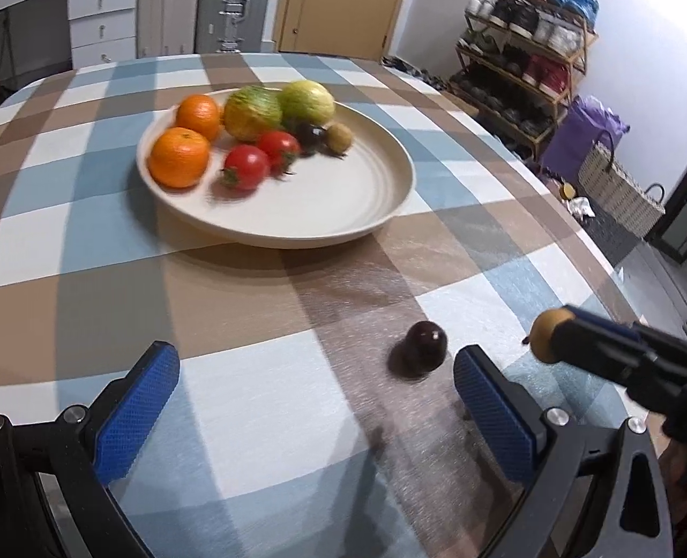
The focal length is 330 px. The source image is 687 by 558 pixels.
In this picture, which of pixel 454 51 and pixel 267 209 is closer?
pixel 267 209

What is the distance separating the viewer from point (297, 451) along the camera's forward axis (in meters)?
0.12

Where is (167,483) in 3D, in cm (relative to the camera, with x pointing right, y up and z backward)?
(-6.7, -8.4, -9.9)

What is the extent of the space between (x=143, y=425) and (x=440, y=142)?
373mm

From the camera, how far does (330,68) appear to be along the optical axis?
1.412 ft

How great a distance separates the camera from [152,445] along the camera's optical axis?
4.21 inches

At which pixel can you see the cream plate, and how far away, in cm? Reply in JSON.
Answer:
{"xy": [367, 197], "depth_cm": 23.4}

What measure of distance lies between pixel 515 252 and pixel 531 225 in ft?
0.21

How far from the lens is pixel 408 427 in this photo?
0.14m

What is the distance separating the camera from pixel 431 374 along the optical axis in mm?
163

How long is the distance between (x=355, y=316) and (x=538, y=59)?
160.7 cm

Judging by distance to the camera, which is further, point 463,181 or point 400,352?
point 463,181

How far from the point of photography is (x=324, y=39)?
1893 millimetres

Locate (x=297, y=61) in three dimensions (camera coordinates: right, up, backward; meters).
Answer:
(-0.066, 0.332, -0.424)

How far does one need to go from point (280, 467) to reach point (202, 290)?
95mm

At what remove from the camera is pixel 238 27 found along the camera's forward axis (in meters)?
1.20

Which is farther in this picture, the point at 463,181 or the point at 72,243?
the point at 463,181

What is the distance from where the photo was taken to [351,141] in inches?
9.91
